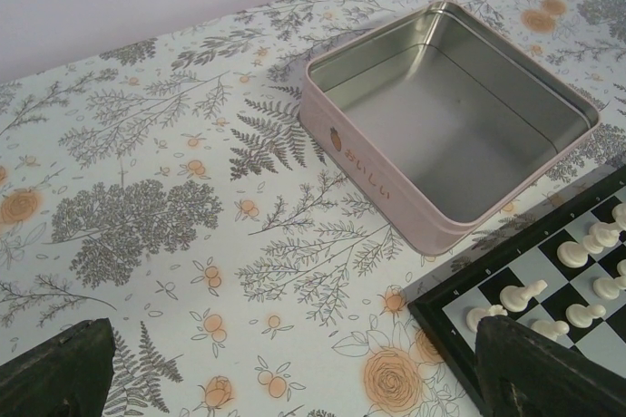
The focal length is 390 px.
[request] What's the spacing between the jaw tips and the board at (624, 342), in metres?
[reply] It measures 0.293 m.
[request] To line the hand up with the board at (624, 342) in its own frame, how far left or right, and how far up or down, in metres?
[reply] It's 0.228 m right and 0.130 m down.
